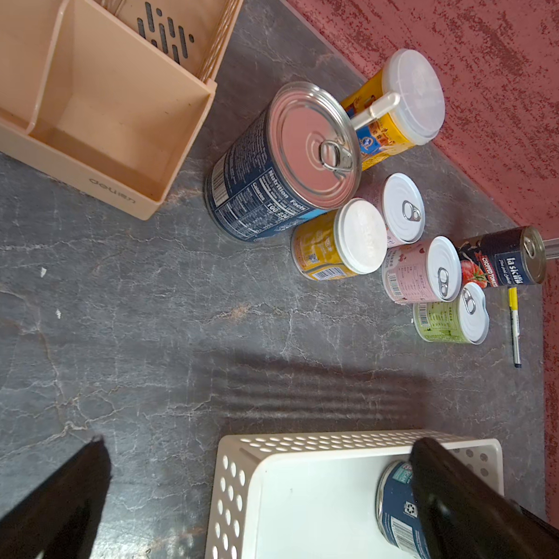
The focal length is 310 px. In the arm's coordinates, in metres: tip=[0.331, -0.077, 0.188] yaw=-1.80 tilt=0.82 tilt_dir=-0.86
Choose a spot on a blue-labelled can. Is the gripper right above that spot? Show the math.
Blue-labelled can: at (286, 175)
Where the gripper would land: (137, 381)
Offset right in the picture ≈ 0.061 m
Offset up in the picture ≈ 0.128 m
Picture right, in the arm's axes = (cos(yaw), sin(yaw)) = (cos(-1.80), sin(-1.80)) = (-0.227, -0.974)
Picture up, in the arm's axes = (-sin(yaw), cos(yaw)) = (0.974, -0.227)
Move = offset right * picture right + offset up * picture up = 0.061 * (-0.227, -0.974) + 0.128 * (0.974, -0.227) = (0.111, -0.088) m
Target = tip + move = (0.331, -0.077) + (0.111, -0.088) = (0.442, -0.165) m
Length of the move = sqrt(0.111^2 + (-0.088)^2) = 0.142 m
Lined up (within 0.02 m)? 0.142 >= 0.02, so no
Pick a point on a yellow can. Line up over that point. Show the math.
Yellow can: at (339, 245)
Where the gripper would land: (137, 381)
Offset right in the picture ≈ 0.151 m
Offset up in the picture ≈ 0.106 m
Picture right, in the arm's axes = (cos(yaw), sin(yaw)) = (cos(-1.80), sin(-1.80)) = (-0.227, -0.974)
Picture up, in the arm's axes = (-sin(yaw), cos(yaw)) = (0.974, -0.227)
Move = offset right * picture right + offset up * picture up = 0.151 * (-0.227, -0.974) + 0.106 * (0.974, -0.227) = (0.069, -0.171) m
Target = tip + move = (0.331, -0.077) + (0.069, -0.171) = (0.400, -0.248) m
Length of the move = sqrt(0.069^2 + (-0.171)^2) = 0.184 m
Lined up before moving (within 0.02 m)? 0.184 >= 0.02, so no
